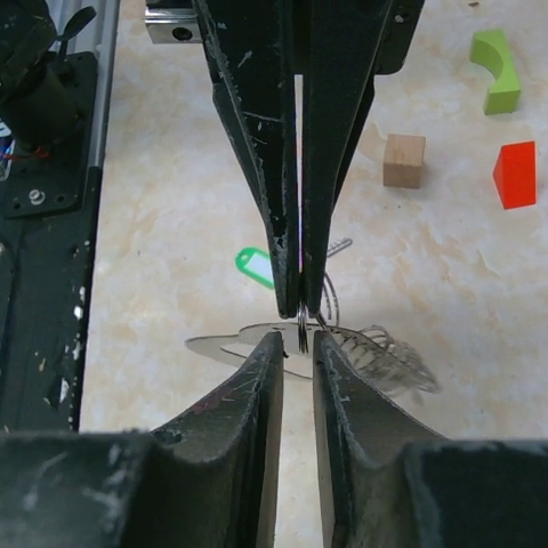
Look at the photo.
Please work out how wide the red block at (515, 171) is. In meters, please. Close to 0.029m.
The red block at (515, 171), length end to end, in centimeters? close to 4.8cm
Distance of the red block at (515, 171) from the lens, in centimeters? The camera is 37.3cm from the red block at (515, 171).
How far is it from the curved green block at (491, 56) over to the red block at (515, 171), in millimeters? Estimated: 129mm.
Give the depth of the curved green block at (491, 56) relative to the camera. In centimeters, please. Somewhere near 43.2cm.
